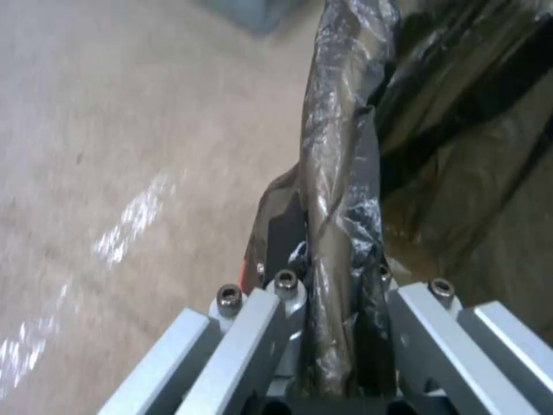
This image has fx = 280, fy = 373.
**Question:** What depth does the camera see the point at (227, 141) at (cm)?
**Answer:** 61.1 centimetres

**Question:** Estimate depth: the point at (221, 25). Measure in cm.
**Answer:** 82.1 centimetres

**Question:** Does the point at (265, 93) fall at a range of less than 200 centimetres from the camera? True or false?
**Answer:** True

